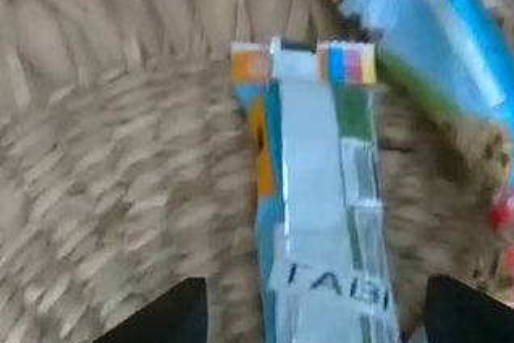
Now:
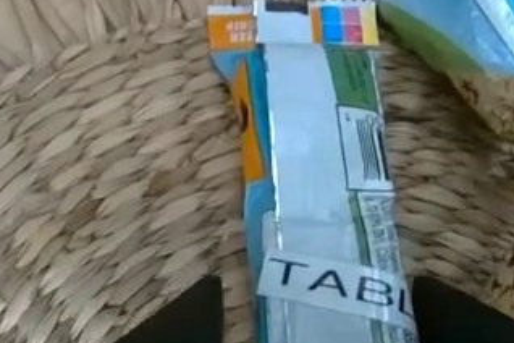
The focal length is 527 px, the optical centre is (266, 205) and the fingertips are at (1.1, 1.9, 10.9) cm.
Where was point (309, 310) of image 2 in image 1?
[310, 304]
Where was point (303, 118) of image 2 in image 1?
[310, 145]
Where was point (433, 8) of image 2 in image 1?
[422, 58]
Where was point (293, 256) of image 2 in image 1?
[298, 259]
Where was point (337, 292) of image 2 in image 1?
[333, 290]
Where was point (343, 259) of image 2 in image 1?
[339, 263]
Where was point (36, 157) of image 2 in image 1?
[75, 164]
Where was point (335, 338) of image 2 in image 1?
[330, 329]
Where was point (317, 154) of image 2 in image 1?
[321, 175]
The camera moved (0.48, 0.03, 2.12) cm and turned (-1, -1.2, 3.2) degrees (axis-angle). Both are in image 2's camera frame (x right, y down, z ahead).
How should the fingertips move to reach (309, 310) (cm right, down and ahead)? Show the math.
In image 1: (310, 304)
Lens distortion: small
With the camera's turn undone = (310, 304) rotated by (1, 1.2, -3.2) degrees = (326, 292)
Shift in y = 292 - 310 = -18 px
Pixels from centre = 292 - 205 = 87 px
Depth = (focal length × move down - pixels from centre × move ahead) / shift = (527 × 0.03 - 87 × 2.12) / (-18) = (15.81 - 184.44) / (-18) = -168.63 / (-18) = 9.4 cm
Right of the camera = (x - centre x) × depth / focal length = (309 - 266) × 9.4 / 527 = 0.8 cm
Down from the camera = (y - centre y) × depth / focal length = (310 - 205) × 9.4 / 527 = 1.9 cm
From the fingertips = (right, down, depth) - fingertips = (0.8, 1.9, 9.4) - (1.1, 1.9, 10.9) = (-0.3, 0.0, -1.5) cm
Is that point where the fingertips would close? yes
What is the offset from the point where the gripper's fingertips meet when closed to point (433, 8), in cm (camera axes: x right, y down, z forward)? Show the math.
In image 1: (422, 58)
Lens distortion: small
With the camera's turn undone = (422, 58) rotated by (1, 1.2, -3.2) degrees = (426, 38)
Shift in y = 38 - 8 = 30 px
Pixels from centre = 38 - 205 = -167 px
Depth = (focal length × move down - pixels from centre × move ahead) / shift = (527 × 0.03 - (-167) × 2.12) / 30 = (15.81 - (-354.04)) / 30 = 369.85 / 30 = 12.3 cm
Right of the camera = (x - centre x) × depth / focal length = (433 - 266) × 12.3 / 527 = 3.9 cm
Down from the camera = (y - centre y) × depth / focal length = (8 - 205) × 12.3 / 527 = -4.6 cm
From the fingertips = (right, down, depth) - fingertips = (3.9, -4.6, 12.3) - (1.1, 1.9, 10.9) = (2.8, -6.5, 1.4) cm
Is that point where the fingertips would close? no
